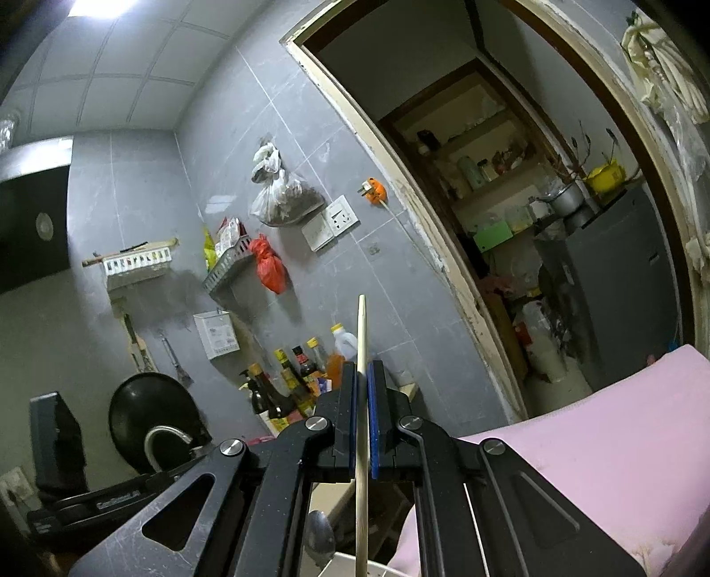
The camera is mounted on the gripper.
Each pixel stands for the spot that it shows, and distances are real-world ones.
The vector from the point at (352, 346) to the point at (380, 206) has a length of 367 mm.
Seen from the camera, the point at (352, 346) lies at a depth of 713 mm.
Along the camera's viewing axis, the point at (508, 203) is 1579 mm out.
